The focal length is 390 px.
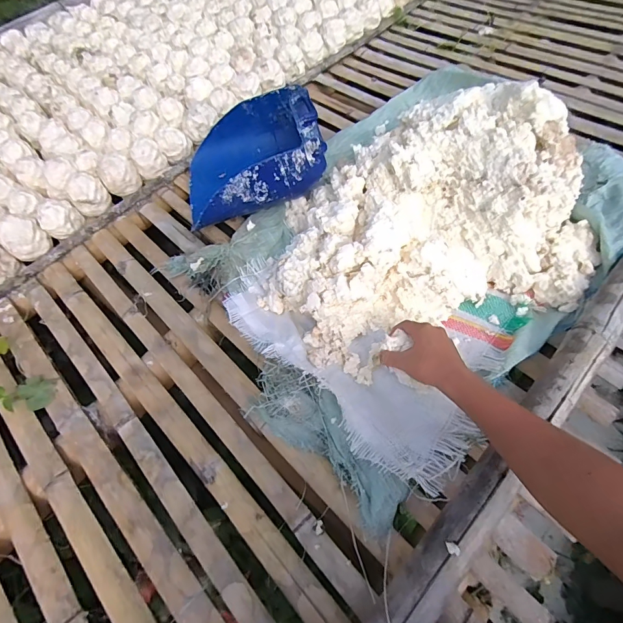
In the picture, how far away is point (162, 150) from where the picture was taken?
3.121 ft

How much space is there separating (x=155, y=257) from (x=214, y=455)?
45.3 centimetres

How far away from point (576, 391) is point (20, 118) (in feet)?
4.470

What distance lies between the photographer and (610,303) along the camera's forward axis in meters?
0.578

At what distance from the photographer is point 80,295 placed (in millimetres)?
813

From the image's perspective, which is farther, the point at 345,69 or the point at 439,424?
the point at 345,69

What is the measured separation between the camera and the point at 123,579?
1.772 feet

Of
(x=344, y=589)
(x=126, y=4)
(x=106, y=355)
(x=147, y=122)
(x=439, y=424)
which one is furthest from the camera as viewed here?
(x=126, y=4)

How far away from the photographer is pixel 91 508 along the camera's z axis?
59.8 centimetres

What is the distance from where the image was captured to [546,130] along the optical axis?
65.2 cm

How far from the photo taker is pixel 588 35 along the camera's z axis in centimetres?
106.5

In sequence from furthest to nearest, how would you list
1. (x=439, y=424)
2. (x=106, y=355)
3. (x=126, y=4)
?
(x=126, y=4) → (x=106, y=355) → (x=439, y=424)

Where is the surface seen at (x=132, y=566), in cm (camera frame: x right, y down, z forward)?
(-25.5, 36.4, 54.9)

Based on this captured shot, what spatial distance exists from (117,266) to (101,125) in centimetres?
41.2

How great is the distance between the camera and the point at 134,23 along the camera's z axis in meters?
1.237

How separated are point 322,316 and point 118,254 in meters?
0.521

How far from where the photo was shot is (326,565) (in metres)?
0.519

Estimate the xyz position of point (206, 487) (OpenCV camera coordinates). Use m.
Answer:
(-0.163, 0.272, 0.597)

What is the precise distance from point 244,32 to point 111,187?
0.667 metres

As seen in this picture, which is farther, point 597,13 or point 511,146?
point 597,13

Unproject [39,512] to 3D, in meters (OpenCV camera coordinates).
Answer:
(-0.426, 0.315, 0.604)

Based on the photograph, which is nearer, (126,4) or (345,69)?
(345,69)

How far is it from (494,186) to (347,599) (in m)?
0.666
